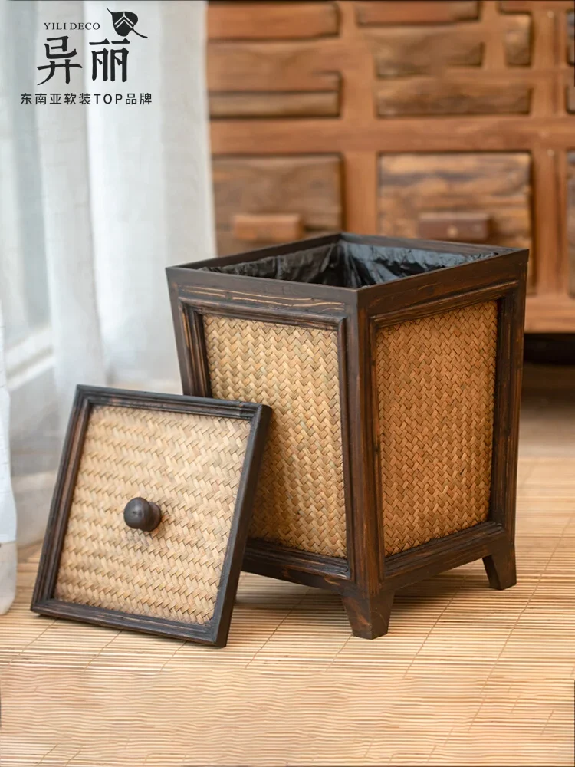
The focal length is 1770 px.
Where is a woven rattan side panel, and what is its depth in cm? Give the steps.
Pixel: (435, 423)
Opposite edges: (422, 543), (447, 313)
Span in pixels = √((447 - 422)² + (543 - 313)²) = 231 px
Physical span ≈ 20.3 cm
Depth = focal length × physical span / span in pixels = 1770 × 20.3 / 231 = 155.5 cm
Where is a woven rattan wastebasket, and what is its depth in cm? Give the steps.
Pixel: (367, 406)
Opposite edges: (303, 243), (435, 571)
Span in pixels = √((435 - 303)² + (571 - 243)²) = 354 px
Physical span ≈ 30.9 cm
Depth = focal length × physical span / span in pixels = 1770 × 30.9 / 354 = 154.5 cm
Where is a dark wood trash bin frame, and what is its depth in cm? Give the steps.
Pixel: (356, 406)
Opposite edges: (317, 240), (430, 574)
Span in pixels = √((430 - 317)² + (574 - 240)²) = 353 px
Physical span ≈ 30.6 cm
Depth = focal length × physical span / span in pixels = 1770 × 30.6 / 353 = 153.4 cm
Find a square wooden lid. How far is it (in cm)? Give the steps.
Pixel: (151, 513)
Opposite edges: (114, 626), (190, 398)
Span in pixels = √((190 - 114)² + (626 - 398)²) = 240 px
Physical span ≈ 21.2 cm
Depth = focal length × physical span / span in pixels = 1770 × 21.2 / 240 = 156.3 cm
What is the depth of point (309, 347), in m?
1.512
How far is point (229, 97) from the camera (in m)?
2.059
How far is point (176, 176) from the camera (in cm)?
209.9
